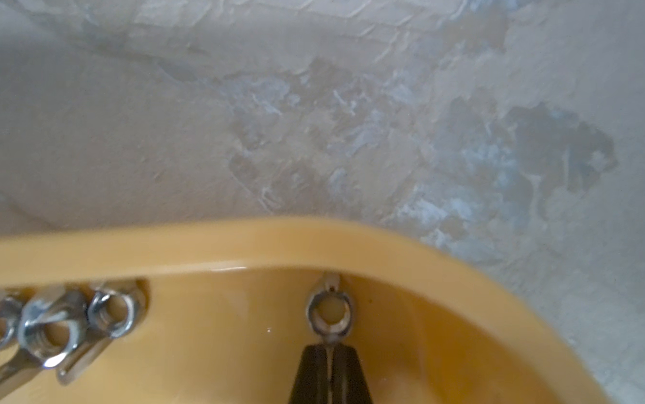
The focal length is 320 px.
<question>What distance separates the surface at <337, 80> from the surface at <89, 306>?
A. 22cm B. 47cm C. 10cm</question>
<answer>C. 10cm</answer>
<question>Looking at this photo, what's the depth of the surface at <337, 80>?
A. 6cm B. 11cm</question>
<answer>B. 11cm</answer>
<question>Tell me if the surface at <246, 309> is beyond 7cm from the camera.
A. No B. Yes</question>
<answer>B. Yes</answer>
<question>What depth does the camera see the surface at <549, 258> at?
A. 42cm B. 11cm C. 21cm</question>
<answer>B. 11cm</answer>
